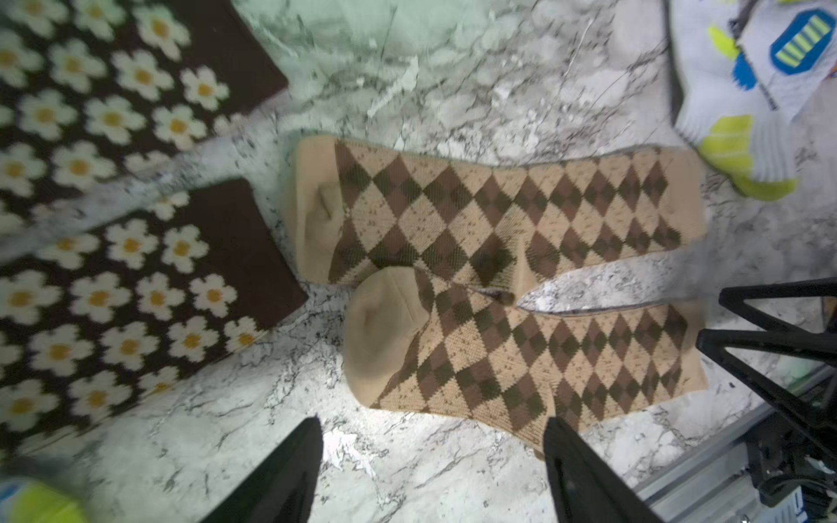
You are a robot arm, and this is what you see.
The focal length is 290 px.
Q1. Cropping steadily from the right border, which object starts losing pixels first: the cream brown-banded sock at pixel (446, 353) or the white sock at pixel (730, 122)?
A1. The white sock.

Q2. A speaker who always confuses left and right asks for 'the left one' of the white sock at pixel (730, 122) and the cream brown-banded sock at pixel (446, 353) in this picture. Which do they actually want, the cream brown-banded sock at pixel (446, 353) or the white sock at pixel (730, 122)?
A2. The white sock.

